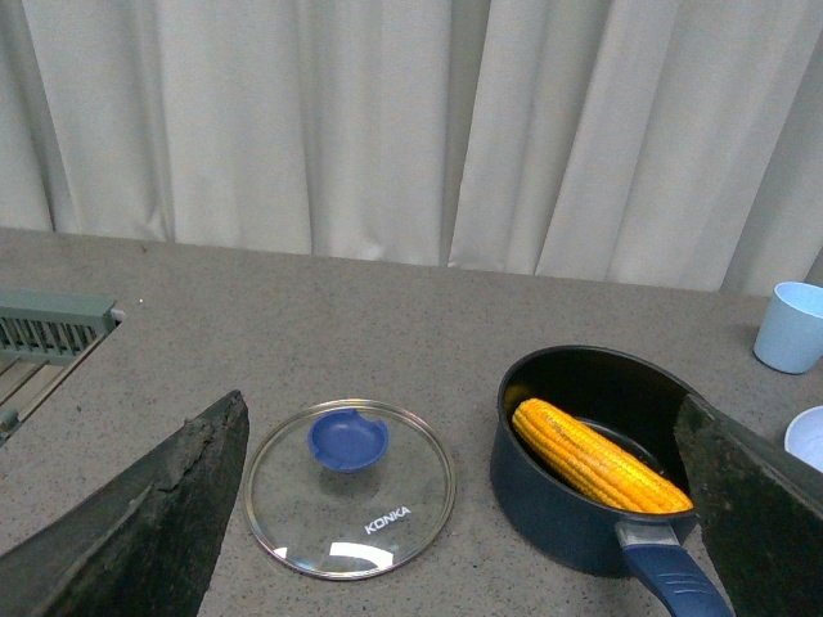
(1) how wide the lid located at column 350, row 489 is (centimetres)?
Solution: Around 17.0 cm across.
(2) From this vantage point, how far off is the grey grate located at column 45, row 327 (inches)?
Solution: The depth is 24.1 in.
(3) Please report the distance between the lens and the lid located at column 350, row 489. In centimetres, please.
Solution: The camera is 41.2 cm from the lid located at column 350, row 489.
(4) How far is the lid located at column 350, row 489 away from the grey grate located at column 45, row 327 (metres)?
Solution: Roughly 0.458 m in a straight line.
